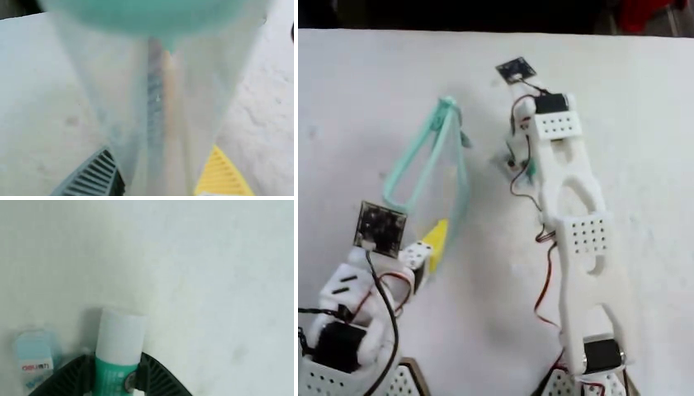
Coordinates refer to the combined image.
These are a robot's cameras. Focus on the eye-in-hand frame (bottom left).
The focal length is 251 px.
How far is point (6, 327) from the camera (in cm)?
13.4
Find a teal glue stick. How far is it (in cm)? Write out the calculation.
Position in the image: (117, 353)
Edge pixels: (95, 380), (131, 386)
Size in pixels = √((131 − 95)² + (386 − 380)²) = 36 px
True size ≈ 1.7 cm
Depth = focal length × true size ÷ size in pixels = 251 × 1.7 ÷ 36 = 11.9 cm
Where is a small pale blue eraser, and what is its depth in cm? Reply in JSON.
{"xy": [36, 357], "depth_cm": 13.0}
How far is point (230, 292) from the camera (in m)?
0.13
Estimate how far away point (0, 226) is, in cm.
12.4
